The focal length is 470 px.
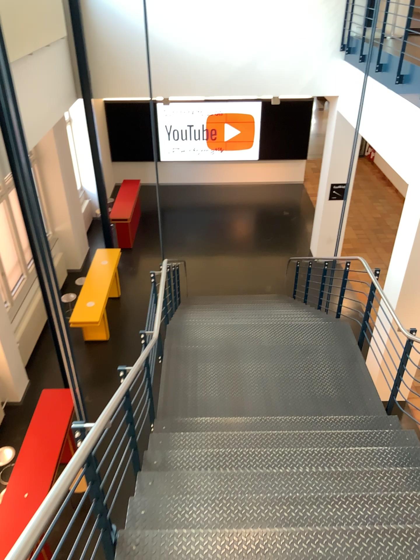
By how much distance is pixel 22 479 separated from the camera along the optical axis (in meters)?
1.55

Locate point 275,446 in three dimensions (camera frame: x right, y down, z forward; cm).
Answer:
(51, 133, 360)

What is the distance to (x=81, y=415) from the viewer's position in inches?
81.1

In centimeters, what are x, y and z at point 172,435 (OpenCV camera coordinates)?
(-29, 131, 380)

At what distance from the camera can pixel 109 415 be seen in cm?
195

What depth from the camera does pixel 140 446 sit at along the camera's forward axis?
343cm

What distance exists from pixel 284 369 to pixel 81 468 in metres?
3.32

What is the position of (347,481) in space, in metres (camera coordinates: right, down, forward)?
(0.90, 1.34, 3.02)

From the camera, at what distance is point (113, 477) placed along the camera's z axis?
2.53 meters

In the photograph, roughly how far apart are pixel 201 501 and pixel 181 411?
1484 millimetres

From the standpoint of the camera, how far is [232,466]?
10.8 feet

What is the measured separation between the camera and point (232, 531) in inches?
98.0

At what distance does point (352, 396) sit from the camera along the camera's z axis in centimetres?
450

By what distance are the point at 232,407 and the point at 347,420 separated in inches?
40.7

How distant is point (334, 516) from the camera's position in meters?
2.63
